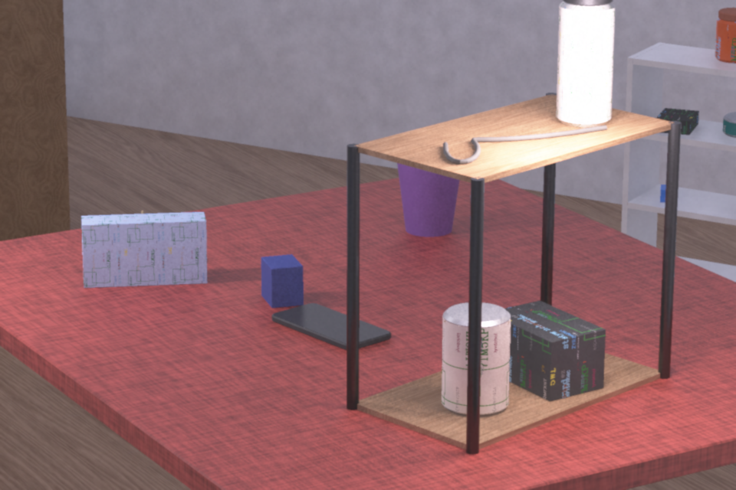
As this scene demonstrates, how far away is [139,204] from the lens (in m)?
6.58

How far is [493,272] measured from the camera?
10.732ft

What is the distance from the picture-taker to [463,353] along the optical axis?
2.74 meters

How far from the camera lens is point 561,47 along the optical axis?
2.78 metres

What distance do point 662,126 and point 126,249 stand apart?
75.7 centimetres

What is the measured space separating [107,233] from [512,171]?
2.404 ft

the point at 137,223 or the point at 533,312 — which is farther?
the point at 137,223

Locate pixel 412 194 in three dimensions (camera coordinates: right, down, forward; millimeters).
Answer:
(60, -68, 3398)

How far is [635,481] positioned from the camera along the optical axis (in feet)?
8.75

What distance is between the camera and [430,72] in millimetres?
6785

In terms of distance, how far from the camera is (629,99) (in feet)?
16.30

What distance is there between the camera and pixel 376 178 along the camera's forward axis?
6.82m

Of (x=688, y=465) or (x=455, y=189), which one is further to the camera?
(x=455, y=189)

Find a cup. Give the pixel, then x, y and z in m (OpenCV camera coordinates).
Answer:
(427, 201), at (0.080, -0.058, 3.394)

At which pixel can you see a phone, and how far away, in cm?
[327,325], 304.4 cm

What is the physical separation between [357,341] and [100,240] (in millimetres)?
533

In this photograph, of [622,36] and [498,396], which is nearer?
[498,396]

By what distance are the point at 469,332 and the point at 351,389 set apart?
208 mm

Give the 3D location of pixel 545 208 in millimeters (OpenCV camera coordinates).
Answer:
(209, -43, 2971)
